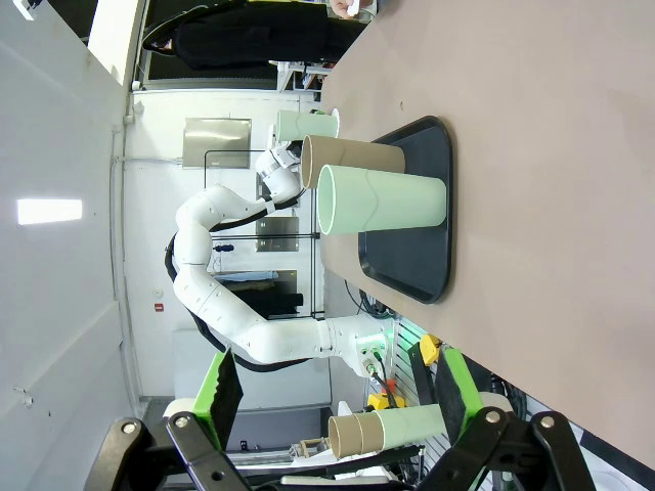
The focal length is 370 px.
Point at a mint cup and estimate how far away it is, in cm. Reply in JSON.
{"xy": [360, 199], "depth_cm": 42.4}
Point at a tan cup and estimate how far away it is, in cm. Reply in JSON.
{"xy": [321, 150], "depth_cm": 53.8}
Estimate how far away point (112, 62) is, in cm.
327.2
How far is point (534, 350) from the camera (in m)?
0.317
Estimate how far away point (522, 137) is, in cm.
32.7
